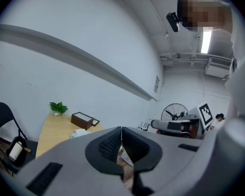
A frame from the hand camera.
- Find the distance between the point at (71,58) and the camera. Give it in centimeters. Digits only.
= 54
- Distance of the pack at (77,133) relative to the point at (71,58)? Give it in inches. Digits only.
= 31
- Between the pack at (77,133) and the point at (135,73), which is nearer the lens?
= pack at (77,133)
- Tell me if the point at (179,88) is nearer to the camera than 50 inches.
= no
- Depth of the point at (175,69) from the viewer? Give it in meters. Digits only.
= 2.39
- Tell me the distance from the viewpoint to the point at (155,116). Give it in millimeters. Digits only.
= 2468
